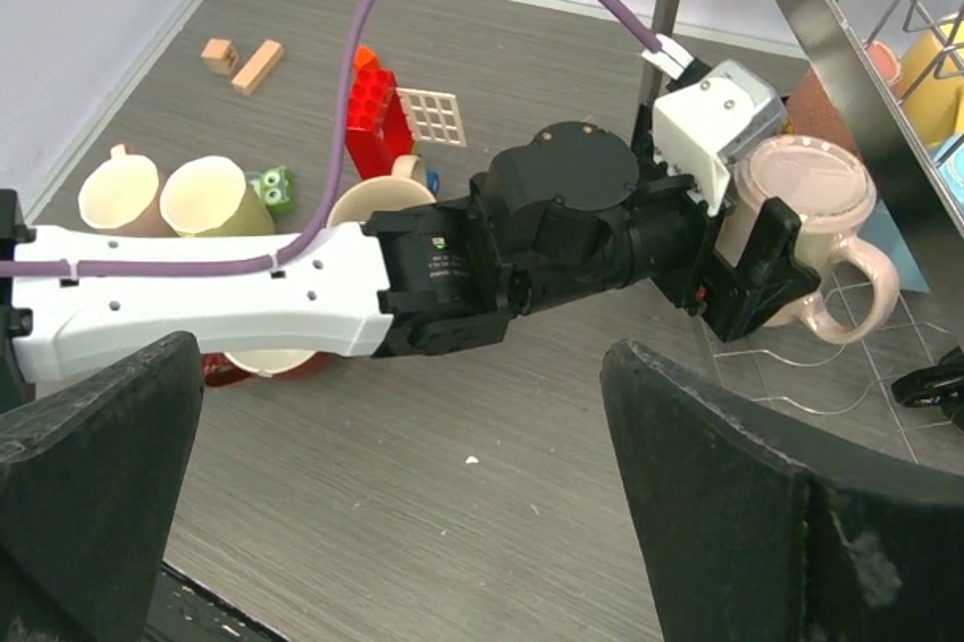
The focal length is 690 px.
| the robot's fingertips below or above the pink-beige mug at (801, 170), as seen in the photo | below |
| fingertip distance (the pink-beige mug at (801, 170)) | 0.335 meters |
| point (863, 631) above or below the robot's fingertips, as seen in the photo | below |
